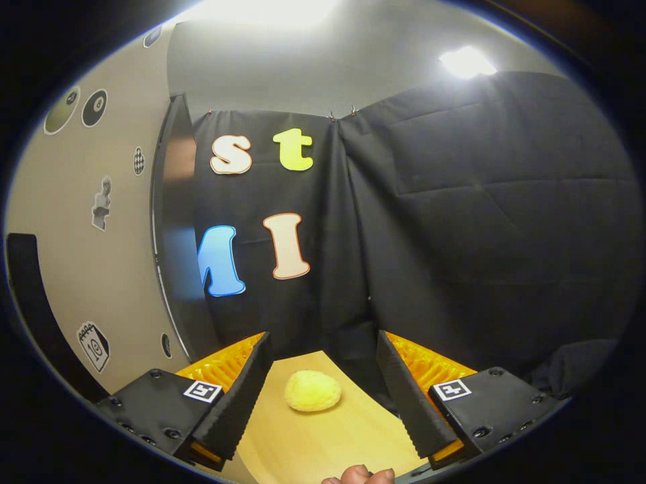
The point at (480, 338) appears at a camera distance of 52 cm.
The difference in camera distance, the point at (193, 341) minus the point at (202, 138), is -42 cm.
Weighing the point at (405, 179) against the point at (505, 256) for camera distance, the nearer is the point at (505, 256).
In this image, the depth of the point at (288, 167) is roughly 94 cm.
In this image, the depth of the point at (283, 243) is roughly 89 cm.
